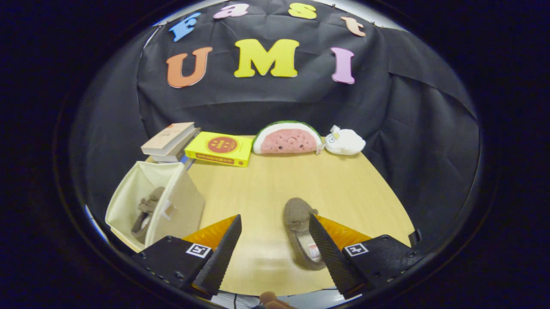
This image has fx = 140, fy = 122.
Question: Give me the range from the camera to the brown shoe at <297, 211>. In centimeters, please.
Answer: 28.4 centimeters

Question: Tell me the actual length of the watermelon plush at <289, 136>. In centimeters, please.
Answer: 28.6 centimeters

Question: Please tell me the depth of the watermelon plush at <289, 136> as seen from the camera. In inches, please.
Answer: 22.3 inches

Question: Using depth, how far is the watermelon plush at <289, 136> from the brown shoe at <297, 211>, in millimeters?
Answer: 367 millimeters

